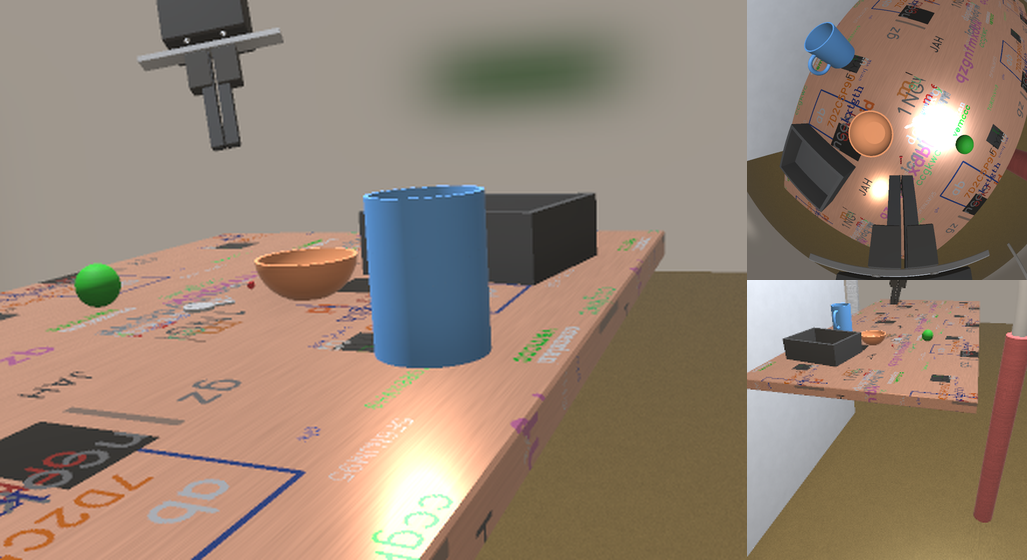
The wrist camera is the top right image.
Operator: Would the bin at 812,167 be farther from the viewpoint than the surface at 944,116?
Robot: yes
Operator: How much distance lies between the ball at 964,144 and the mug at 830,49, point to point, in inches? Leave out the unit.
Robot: 12
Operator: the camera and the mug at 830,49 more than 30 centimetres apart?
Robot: no
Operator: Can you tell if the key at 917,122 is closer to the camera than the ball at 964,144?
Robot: no
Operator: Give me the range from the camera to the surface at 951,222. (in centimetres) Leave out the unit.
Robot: 27
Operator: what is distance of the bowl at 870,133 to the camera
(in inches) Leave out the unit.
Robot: 11
